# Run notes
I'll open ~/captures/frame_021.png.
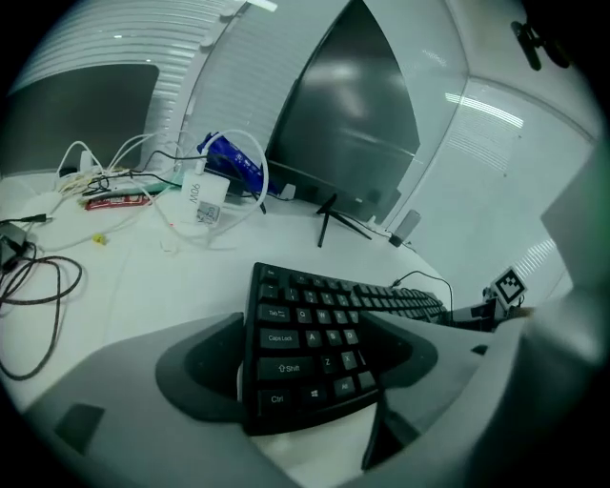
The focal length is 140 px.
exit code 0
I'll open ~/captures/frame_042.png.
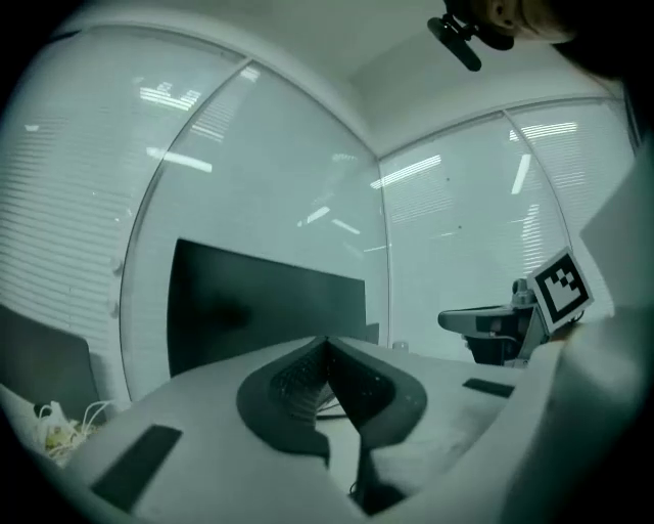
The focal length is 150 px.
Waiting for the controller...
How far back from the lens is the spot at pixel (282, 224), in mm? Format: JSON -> {"estimate_mm": 528}
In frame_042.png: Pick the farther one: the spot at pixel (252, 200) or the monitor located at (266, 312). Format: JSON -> {"estimate": "spot at pixel (252, 200)"}
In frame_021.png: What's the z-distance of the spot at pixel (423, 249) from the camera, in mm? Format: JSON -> {"estimate_mm": 821}
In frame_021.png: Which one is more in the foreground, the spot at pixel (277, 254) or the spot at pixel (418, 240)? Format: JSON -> {"estimate": "spot at pixel (277, 254)"}
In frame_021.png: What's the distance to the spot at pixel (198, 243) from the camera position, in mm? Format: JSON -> {"estimate_mm": 165}
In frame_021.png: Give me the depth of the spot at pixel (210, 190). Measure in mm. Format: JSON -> {"estimate_mm": 132}
